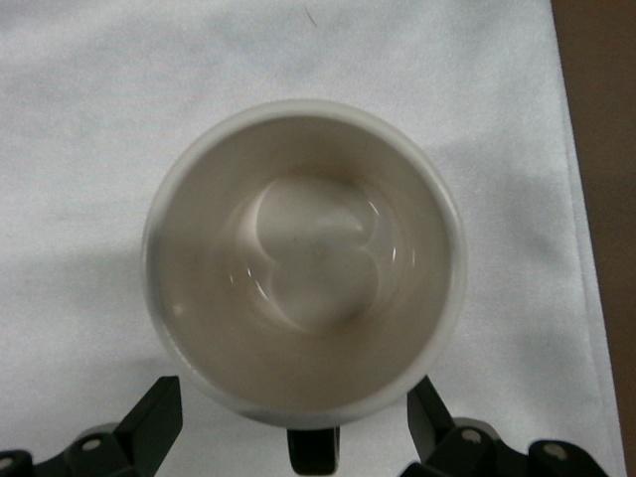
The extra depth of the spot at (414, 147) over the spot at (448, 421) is 7.1 cm.
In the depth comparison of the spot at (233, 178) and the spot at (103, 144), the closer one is the spot at (233, 178).
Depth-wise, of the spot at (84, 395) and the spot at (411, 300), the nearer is the spot at (411, 300).
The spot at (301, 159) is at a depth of 17.7 cm.
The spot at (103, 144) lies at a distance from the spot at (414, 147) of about 16.2 cm.
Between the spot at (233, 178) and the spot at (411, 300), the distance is 9.2 cm.
